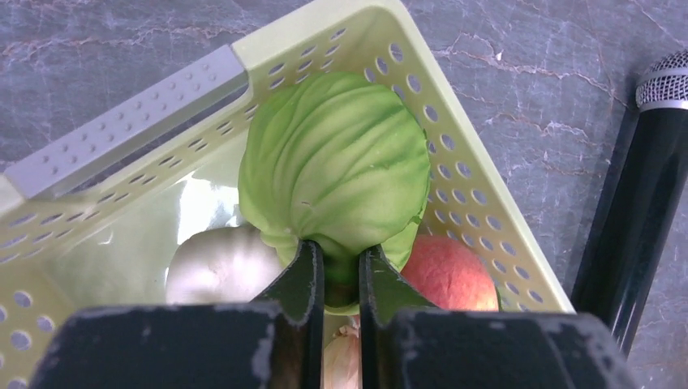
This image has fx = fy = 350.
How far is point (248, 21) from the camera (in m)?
0.20
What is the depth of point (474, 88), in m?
0.24
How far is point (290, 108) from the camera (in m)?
0.13
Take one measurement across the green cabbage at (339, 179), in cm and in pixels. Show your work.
Physical size ≈ 8.1 cm
Opposite edges: (265, 102), (409, 253)
Size in the image = √((409 - 265)² + (253 - 102)²) = 209 px
